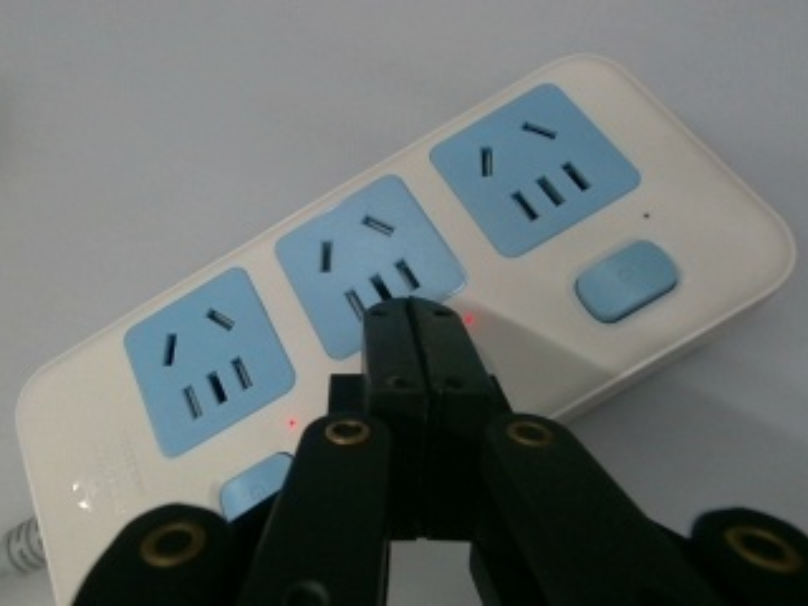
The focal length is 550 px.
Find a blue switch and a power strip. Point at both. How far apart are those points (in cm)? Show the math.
Blue switch: at (632, 279), depth: about 10.6 cm
Power strip: at (556, 218), depth: about 11.4 cm
Gap in the image plane: about 1.7 cm
Depth gap = 11.4 - 10.6 = 0.8 cm
Straight-line distance = sqrt(gap in the image plane^2 + depth gap^2) = sqrt(1.7^2 + 0.8^2) = 1.9 cm
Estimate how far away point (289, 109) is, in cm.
17.9
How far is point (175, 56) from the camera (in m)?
0.20
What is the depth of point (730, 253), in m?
0.10
